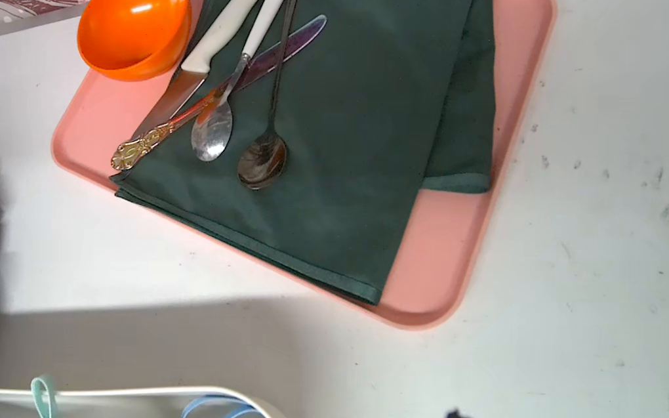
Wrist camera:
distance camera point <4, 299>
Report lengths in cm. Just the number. 34.8
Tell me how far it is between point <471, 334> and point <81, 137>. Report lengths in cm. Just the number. 36.6
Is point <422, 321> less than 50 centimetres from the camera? Yes.
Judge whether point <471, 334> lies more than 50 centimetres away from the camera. No.
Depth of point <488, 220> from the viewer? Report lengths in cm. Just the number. 32.3
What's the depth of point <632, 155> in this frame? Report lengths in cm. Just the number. 34.1
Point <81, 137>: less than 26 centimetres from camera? No.
